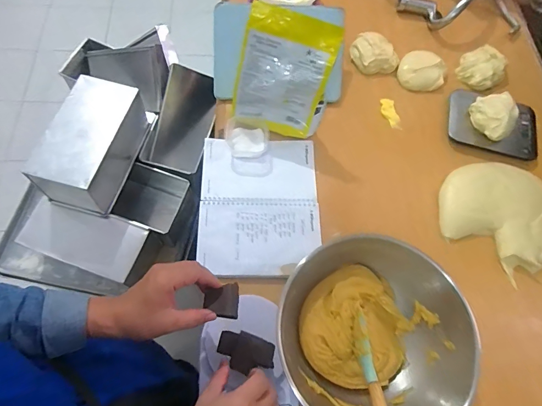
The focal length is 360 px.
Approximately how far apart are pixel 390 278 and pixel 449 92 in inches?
18.12

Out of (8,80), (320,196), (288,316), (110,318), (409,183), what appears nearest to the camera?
(110,318)

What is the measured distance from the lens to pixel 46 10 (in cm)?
165.2

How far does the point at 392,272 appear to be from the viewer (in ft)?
1.864

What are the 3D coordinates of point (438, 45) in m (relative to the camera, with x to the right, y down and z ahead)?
(0.390, -0.366, 0.854)

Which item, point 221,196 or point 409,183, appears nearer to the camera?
point 221,196

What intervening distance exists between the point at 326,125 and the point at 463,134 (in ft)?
0.906

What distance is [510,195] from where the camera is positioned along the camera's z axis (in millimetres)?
650

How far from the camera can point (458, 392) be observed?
465mm

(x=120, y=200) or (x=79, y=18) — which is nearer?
(x=120, y=200)

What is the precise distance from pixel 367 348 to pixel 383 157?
0.438m

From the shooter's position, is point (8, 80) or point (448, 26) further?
point (8, 80)

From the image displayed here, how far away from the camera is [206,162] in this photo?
664 millimetres

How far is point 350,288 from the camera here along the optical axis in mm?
555

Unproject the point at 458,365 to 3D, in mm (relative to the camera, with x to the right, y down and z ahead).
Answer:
(250, 217, 490)

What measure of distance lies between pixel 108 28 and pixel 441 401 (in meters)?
2.028

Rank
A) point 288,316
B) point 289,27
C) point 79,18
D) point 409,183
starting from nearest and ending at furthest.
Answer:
1. point 288,316
2. point 289,27
3. point 409,183
4. point 79,18

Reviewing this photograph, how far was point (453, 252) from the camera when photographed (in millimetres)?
688

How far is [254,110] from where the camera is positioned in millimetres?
689

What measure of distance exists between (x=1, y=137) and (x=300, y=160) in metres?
1.389

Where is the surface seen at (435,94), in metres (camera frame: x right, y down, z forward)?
(0.349, -0.232, 0.780)

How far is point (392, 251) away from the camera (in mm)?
556

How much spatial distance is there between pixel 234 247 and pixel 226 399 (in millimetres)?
254
